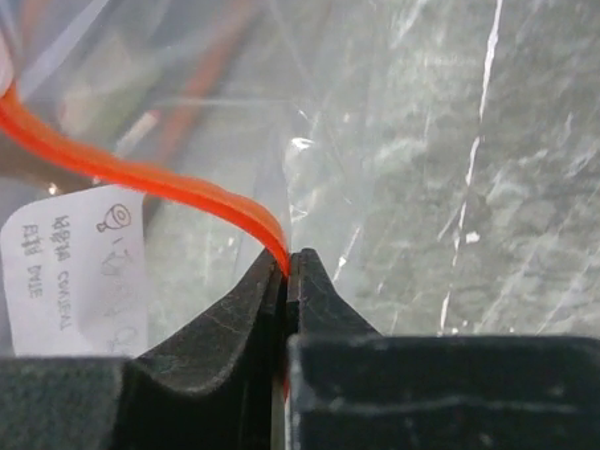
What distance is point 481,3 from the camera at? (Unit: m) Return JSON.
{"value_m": 0.363}

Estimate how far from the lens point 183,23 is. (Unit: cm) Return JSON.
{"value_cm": 50.6}

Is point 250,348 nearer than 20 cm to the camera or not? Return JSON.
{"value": true}

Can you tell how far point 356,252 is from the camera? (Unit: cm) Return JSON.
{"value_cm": 41.1}

